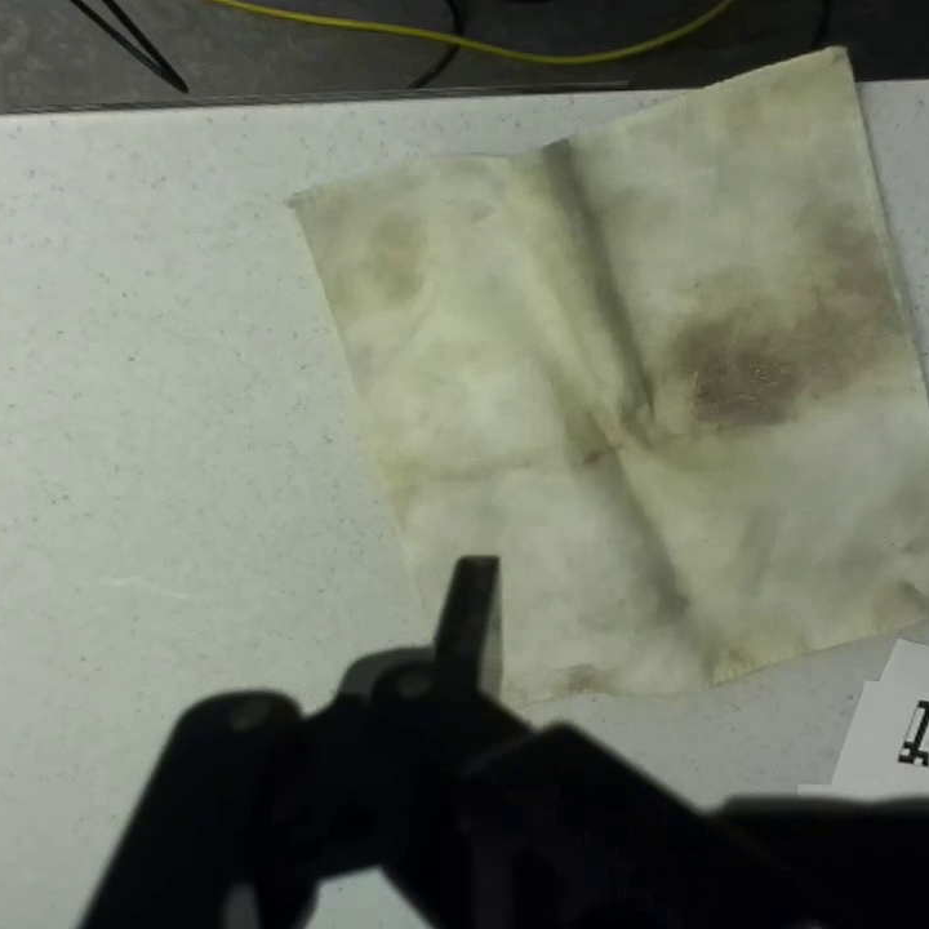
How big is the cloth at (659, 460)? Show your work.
Real size: about 28.9 cm
Endpoints: (572, 137), (719, 680)
Apparent size = sqrt((719 - 572)^2 + (680 - 137)^2) = 563 px
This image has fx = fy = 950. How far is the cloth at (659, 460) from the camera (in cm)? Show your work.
Distance = focal length * real size / apparent size = 950 * 28.9 / 563 = 48.8 cm
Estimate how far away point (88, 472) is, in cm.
47.8
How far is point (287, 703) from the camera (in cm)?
11.2
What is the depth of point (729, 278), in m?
0.445
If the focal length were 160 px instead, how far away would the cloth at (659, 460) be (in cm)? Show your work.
Distance = focal length * real size / apparent size = 160 * 28.9 / 563 = 8.2 cm
